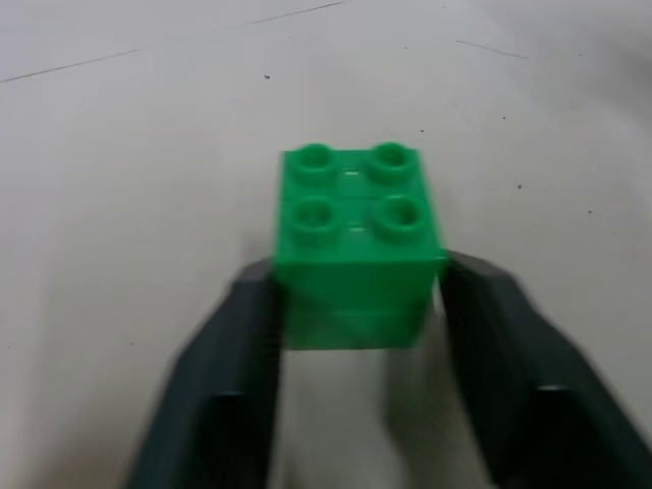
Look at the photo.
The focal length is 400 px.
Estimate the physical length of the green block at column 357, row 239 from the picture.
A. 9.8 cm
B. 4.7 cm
B.
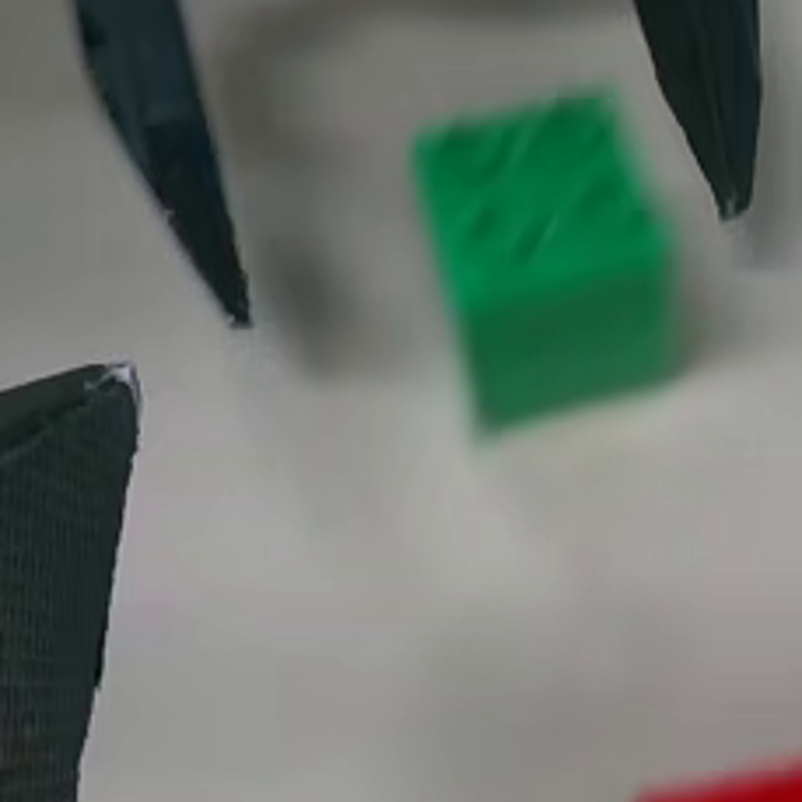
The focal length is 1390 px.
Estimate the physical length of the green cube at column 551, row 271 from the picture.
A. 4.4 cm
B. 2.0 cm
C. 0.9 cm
A.
